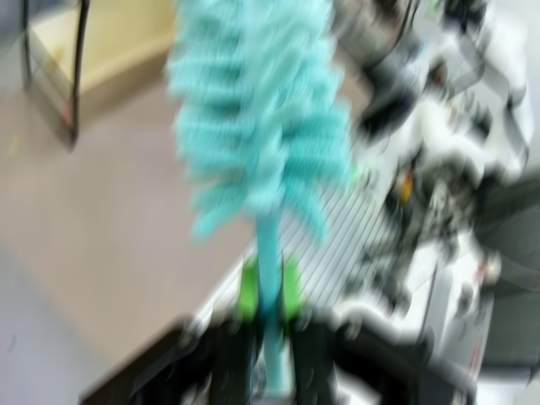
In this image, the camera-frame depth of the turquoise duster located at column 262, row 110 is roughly ninety-three millimetres.
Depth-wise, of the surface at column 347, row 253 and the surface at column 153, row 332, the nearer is the surface at column 153, row 332.
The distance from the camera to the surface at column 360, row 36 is three thousand one hundred twenty-seven millimetres.
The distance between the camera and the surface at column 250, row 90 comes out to ninety-two millimetres.
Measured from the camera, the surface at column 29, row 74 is four hundred forty-one millimetres away.
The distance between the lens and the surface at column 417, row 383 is seventy-three millimetres.
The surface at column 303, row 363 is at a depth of eighty-four millimetres.
